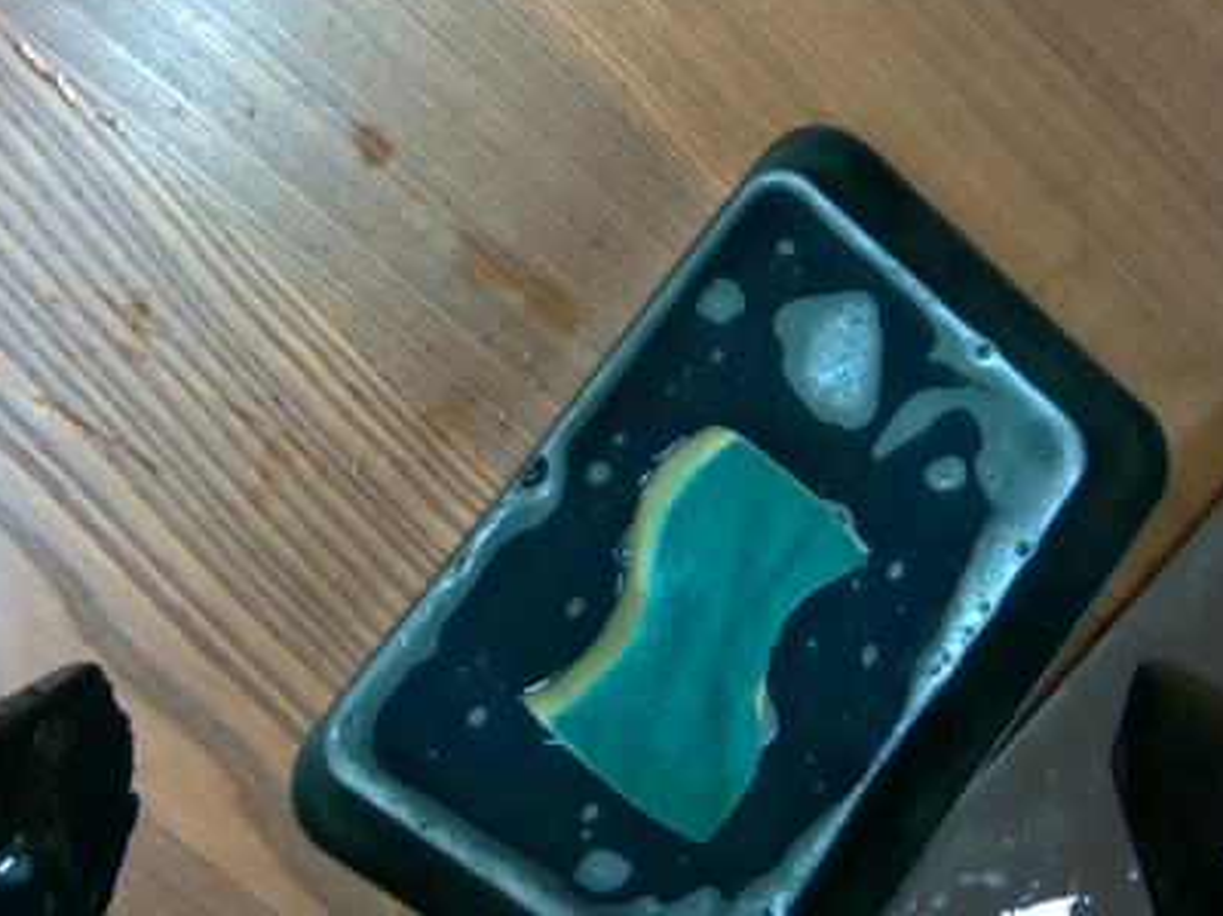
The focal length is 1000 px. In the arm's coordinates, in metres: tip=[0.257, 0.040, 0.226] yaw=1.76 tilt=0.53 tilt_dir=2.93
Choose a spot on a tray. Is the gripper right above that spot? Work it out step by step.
Tray: pixel (449, 804)
Going straight down, the gripper lands at: (458, 484)
Error right in the image: about -0.002 m
Error up in the image: about -0.103 m
Image right, in the arm's axes = (cos(yaw), sin(yaw)) = (cos(1.76), sin(1.76)) = (-0.188, 0.982)
Image up, in the arm's axes = (-sin(yaw), cos(yaw)) = (-0.982, -0.188)
Move = error right * image right + error up * image up = -0.002 * (-0.188, 0.982) + (-0.103) * (-0.982, -0.188) = (0.102, 0.017) m
Target = tip + move = (0.257, 0.040) + (0.102, 0.017) = (0.359, 0.057) m
Distance to move = sqrt(0.102^2 + 0.017^2) = 0.103 m
Lined up (within 0.02 m)? 0.103 >= 0.02, so no
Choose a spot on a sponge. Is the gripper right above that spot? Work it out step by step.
Sponge: pixel (654, 706)
Going straight down, the gripper lands at: (458, 484)
Error right in the image: about 0.065 m
Error up in the image: about -0.075 m
Image right, in the arm's axes = (cos(yaw), sin(yaw)) = (cos(1.76), sin(1.76)) = (-0.188, 0.982)
Image up, in the arm's axes = (-sin(yaw), cos(yaw)) = (-0.982, -0.188)
Move = error right * image right + error up * image up = 0.065 * (-0.188, 0.982) + (-0.075) * (-0.982, -0.188) = (0.061, 0.078) m
Target = tip + move = (0.257, 0.040) + (0.061, 0.078) = (0.318, 0.118) m
Distance to move = sqrt(0.061^2 + 0.078^2) = 0.099 m
Lined up (within 0.02 m)? 0.099 >= 0.02, so no
